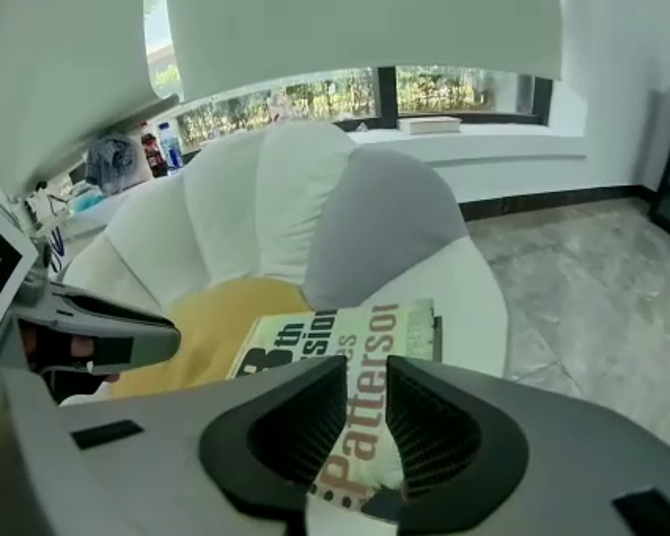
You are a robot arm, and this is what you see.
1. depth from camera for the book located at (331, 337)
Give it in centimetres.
24 cm.
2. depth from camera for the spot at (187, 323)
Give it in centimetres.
41 cm.
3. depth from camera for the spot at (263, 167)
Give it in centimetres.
49 cm.
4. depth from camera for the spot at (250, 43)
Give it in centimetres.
63 cm.
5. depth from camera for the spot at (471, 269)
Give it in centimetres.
26 cm.
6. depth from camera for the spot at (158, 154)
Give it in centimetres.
77 cm.
